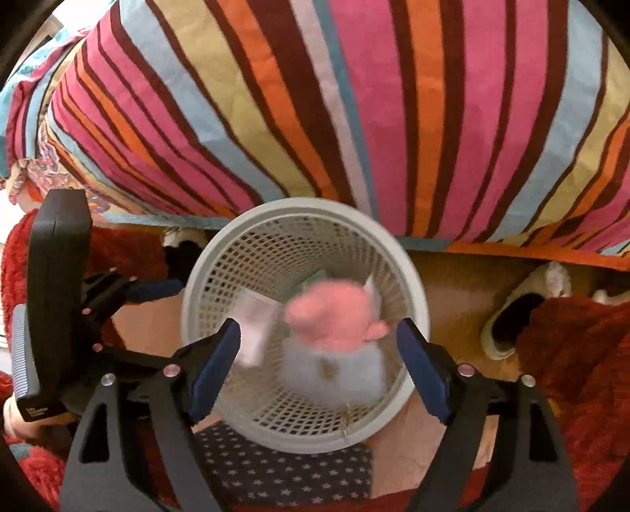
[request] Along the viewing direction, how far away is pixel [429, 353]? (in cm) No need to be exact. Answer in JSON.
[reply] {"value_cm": 8}
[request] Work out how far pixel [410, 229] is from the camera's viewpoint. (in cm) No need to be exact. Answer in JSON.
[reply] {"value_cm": 26}
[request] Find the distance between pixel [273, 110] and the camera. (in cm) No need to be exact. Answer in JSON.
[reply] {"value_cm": 14}
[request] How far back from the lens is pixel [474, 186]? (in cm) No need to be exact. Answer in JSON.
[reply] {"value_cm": 16}
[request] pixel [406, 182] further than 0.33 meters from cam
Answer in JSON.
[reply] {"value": false}
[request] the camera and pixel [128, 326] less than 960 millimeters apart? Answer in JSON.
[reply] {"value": true}
